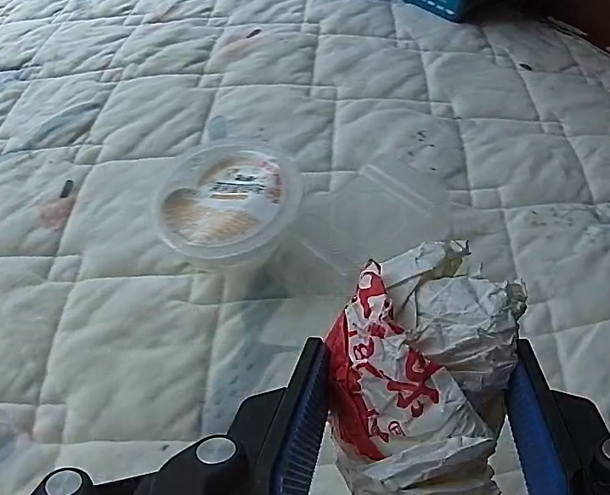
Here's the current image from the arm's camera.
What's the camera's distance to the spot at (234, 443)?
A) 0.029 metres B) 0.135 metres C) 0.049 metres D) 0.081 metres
D) 0.081 metres
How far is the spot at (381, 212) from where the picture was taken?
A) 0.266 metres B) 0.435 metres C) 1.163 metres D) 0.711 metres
A) 0.266 metres
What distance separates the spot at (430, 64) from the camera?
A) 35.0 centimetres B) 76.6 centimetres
A) 35.0 centimetres
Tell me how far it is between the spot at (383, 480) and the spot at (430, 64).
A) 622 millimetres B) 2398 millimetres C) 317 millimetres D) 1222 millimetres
C) 317 millimetres
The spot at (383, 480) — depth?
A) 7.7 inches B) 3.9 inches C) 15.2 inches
B) 3.9 inches
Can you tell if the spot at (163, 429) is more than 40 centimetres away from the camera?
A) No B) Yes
A) No
